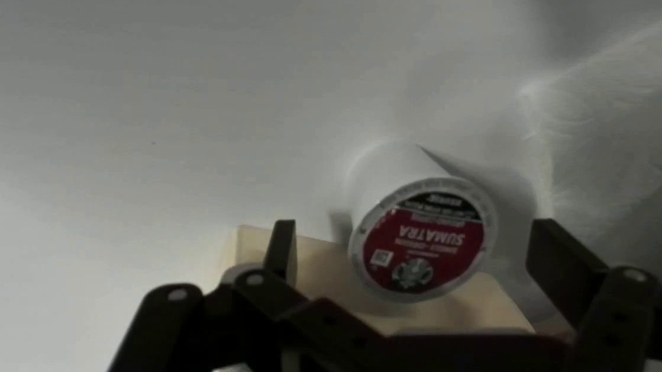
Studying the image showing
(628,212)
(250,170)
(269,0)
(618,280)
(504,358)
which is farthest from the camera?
(628,212)

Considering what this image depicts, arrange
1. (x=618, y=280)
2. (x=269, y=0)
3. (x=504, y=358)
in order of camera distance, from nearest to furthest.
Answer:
(x=504, y=358), (x=618, y=280), (x=269, y=0)

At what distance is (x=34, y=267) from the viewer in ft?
0.574

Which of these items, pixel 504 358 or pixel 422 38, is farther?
pixel 422 38

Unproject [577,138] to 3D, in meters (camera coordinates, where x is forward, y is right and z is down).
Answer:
(0.178, 0.102, -0.020)

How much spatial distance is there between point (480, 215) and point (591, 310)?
0.058 metres

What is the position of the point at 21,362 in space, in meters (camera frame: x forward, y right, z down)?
(0.200, -0.141, 0.080)

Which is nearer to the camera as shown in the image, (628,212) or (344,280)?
(344,280)

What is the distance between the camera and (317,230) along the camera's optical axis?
19.0cm

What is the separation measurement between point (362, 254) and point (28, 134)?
12.0cm

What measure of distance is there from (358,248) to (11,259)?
0.137m

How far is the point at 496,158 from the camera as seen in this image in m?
0.184

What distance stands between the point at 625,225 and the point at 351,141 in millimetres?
143

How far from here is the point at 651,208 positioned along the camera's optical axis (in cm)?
20.6

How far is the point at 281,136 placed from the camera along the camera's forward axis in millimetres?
164

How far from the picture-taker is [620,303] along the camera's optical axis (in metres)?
0.096

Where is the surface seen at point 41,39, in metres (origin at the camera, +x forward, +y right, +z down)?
(0.133, -0.089, -0.045)

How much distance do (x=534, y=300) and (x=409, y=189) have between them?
139 millimetres

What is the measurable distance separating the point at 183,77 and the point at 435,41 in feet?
0.291

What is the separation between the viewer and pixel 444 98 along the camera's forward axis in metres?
0.167

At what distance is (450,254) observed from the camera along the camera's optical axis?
0.153m

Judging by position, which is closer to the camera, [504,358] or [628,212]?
[504,358]

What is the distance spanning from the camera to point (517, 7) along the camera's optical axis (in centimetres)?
15.3
